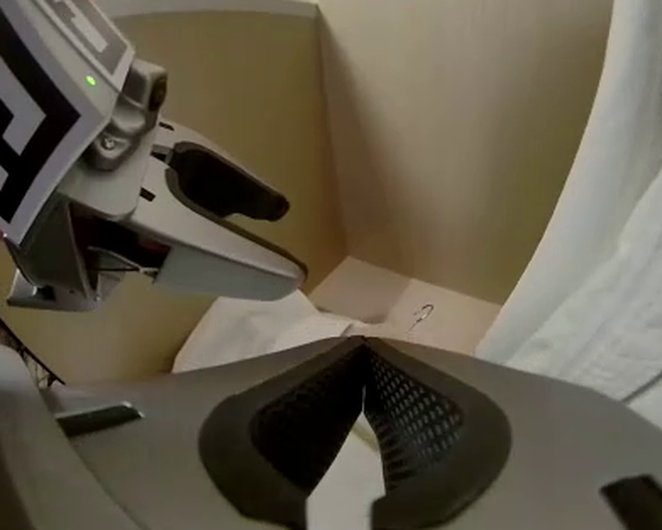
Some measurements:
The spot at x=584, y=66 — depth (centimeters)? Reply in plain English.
The depth is 14.9 cm.
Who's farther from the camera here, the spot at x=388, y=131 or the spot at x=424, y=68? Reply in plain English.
The spot at x=388, y=131 is the more distant one.
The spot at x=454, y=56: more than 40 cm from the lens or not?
no
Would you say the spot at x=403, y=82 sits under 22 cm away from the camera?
no
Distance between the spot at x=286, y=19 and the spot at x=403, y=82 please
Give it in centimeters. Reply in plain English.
Roughly 21.5 cm.
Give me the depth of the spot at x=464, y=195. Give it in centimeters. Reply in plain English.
About 36.0 cm from the camera.
